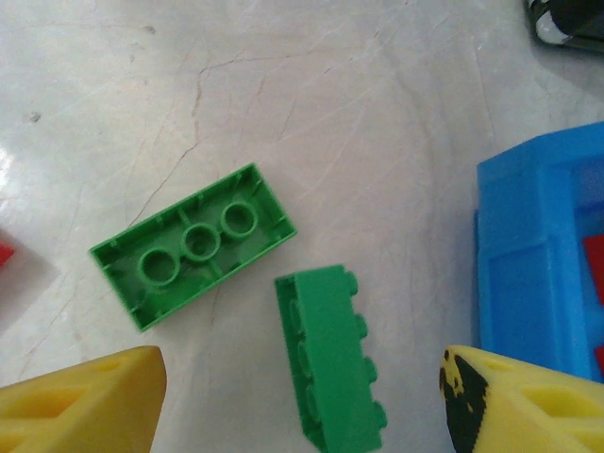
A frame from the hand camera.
(1) Would the green lego at column 332, row 373 be farther from the viewpoint than the point at column 391, row 322? Write 1 for yes and 0 for no.
Solution: 0
(2) Can you measure the green lego at column 332, row 373 to the point at column 569, row 327?
Solution: roughly 8.1 centimeters
(3) I'm wondering how far the point at column 85, row 404 is from the point at column 170, row 361.
Solution: 7.7 centimeters or so.
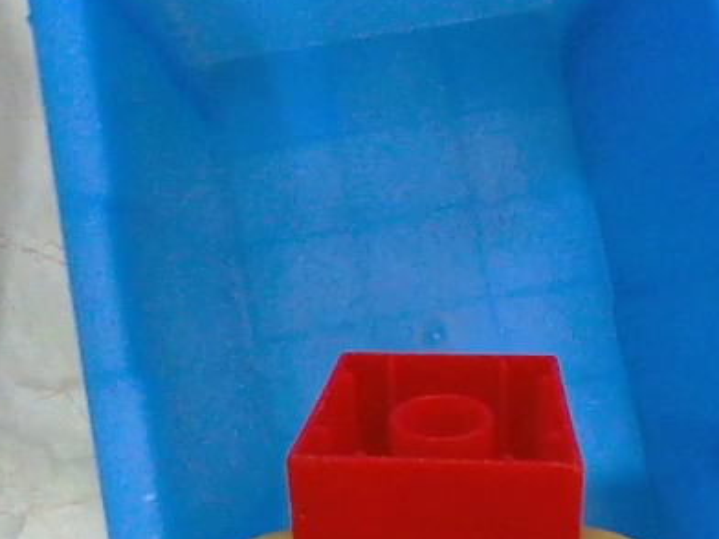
(4) Would the point at column 648, row 345 be farther from the viewpoint than the point at column 395, row 505? Write 1 for yes and 0 for no.
Solution: 1
(5) Can you measure the point at column 325, row 39 to the point at column 395, row 505?
Solution: roughly 20.9 centimeters
(6) I'm wondering how far the point at column 112, row 46 is from the point at column 510, row 233.
Solution: 14.2 centimeters or so.
